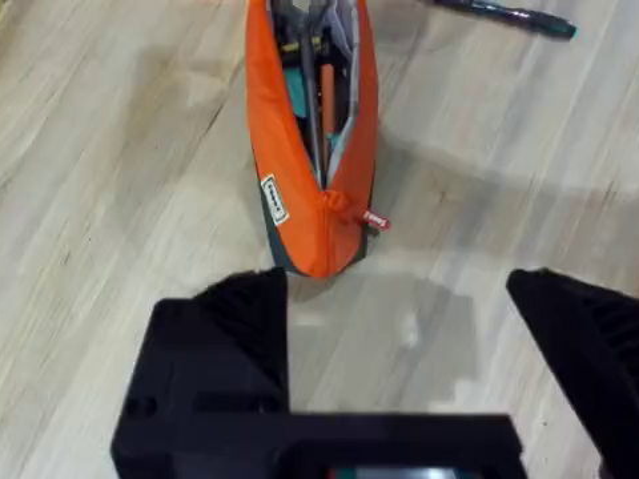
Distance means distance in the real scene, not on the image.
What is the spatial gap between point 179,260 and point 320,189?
0.15 metres

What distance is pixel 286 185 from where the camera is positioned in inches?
13.51

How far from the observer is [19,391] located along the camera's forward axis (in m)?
0.38

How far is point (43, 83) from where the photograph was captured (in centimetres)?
43.0

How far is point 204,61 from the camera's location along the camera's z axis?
0.44 metres

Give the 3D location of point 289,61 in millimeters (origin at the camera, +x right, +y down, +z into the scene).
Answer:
(-26, -153, 419)

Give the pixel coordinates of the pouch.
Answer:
(313, 147)

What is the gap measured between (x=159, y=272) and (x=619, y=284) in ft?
1.26

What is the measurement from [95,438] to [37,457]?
48 millimetres

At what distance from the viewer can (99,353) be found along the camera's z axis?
15.31 inches

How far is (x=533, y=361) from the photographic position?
40.1cm

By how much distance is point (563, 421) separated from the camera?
39.3 cm

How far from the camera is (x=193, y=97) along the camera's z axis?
43.2 cm

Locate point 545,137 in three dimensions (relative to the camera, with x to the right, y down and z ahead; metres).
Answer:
(0.196, -0.089, 0.437)

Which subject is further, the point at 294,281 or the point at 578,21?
the point at 578,21

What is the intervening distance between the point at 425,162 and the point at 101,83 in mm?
300

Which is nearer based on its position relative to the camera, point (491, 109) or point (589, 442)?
point (589, 442)

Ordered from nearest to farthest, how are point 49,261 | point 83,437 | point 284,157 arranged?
point 284,157, point 83,437, point 49,261

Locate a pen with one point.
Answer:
[506,16]
